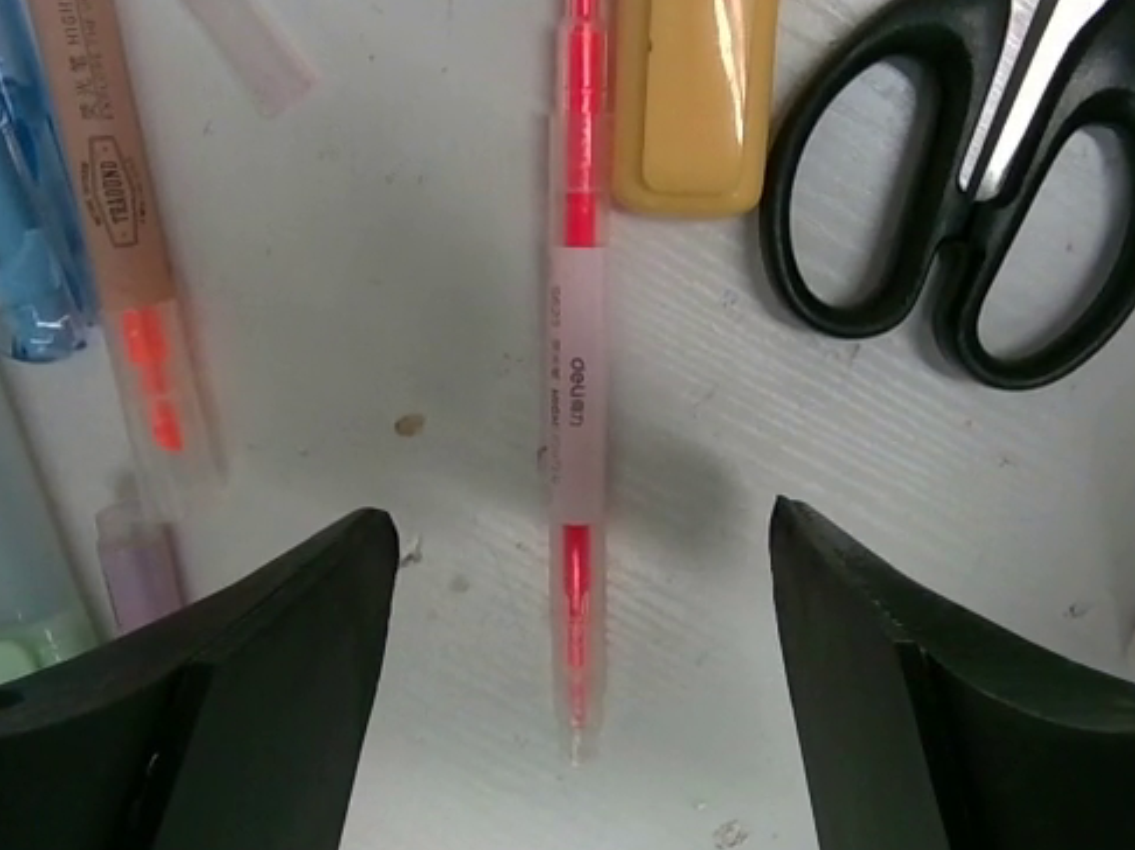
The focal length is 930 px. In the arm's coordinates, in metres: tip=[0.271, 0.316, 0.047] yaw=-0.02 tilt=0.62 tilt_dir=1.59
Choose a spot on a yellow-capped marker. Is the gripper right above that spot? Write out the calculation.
Yellow-capped marker: pixel (687, 52)
Spot straight below the gripper: (586, 494)
Gap right in the image ≈ 0.017 m
Gap up in the image ≈ 0.071 m
Image right, in the arm's axes = (cos(yaw), sin(yaw)) = (cos(-0.02), sin(-0.02)) = (1.000, -0.020)
Image up, in the arm's axes = (-sin(yaw), cos(yaw)) = (0.020, 1.000)
Move = gap right × image right + gap up × image up = 0.017 × (1.000, -0.020) + 0.071 × (0.020, 1.000) = (0.018, 0.071) m
New position = tip + move = (0.271, 0.316) + (0.018, 0.071) = (0.289, 0.387) m
Distance to move = √(0.018² + 0.071²) = 0.073 m
Lined up (within 0.02 m)? 0.073 ≥ 0.02, so no
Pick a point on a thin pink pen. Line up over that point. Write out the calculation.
Thin pink pen: pixel (578, 342)
Spot straight below the gripper: (586, 494)
Gap right in the image ≈ -0.001 m
Gap up in the image ≈ 0.028 m
Image right, in the arm's axes = (cos(yaw), sin(yaw)) = (cos(-0.02), sin(-0.02)) = (1.000, -0.020)
Image up, in the arm's axes = (-sin(yaw), cos(yaw)) = (0.020, 1.000)
Move = gap right × image right + gap up × image up = -0.001 × (1.000, -0.020) + 0.028 × (0.020, 1.000) = (0.000, 0.028) m
New position = tip + move = (0.271, 0.316) + (0.000, 0.028) = (0.271, 0.344) m
Distance to move = √(0.000² + 0.028²) = 0.028 m
Lined up before moving (within 0.02 m)? 0.028 ≥ 0.02, so no
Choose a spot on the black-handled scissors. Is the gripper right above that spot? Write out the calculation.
Black-handled scissors: pixel (984, 166)
Spot straight below the gripper: (586, 494)
Gap right in the image ≈ 0.063 m
Gap up in the image ≈ 0.055 m
Image right, in the arm's axes = (cos(yaw), sin(yaw)) = (cos(-0.02), sin(-0.02)) = (1.000, -0.020)
Image up, in the arm's axes = (-sin(yaw), cos(yaw)) = (0.020, 1.000)
Move = gap right × image right + gap up × image up = 0.063 × (1.000, -0.020) + 0.055 × (0.020, 1.000) = (0.064, 0.054) m
New position = tip + move = (0.271, 0.316) + (0.064, 0.054) = (0.335, 0.370) m
Distance to move = √(0.064² + 0.054²) = 0.084 m
Lined up (within 0.02 m)? 0.084 ≥ 0.02, so no
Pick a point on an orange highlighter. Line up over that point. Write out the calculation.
Orange highlighter: pixel (96, 190)
Spot straight below the gripper: (586, 494)
Gap right in the image ≈ -0.077 m
Gap up in the image ≈ 0.053 m
Image right, in the arm's axes = (cos(yaw), sin(yaw)) = (cos(-0.02), sin(-0.02)) = (1.000, -0.020)
Image up, in the arm's axes = (-sin(yaw), cos(yaw)) = (0.020, 1.000)
Move = gap right × image right + gap up × image up = -0.077 × (1.000, -0.020) + 0.053 × (0.020, 1.000) = (-0.076, 0.055) m
New position = tip + move = (0.271, 0.316) + (-0.076, 0.055) = (0.195, 0.371) m
Distance to move = √((-0.076)² + 0.055²) = 0.094 m
Lined up before moving (within 0.02 m)? 0.094 ≥ 0.02, so no
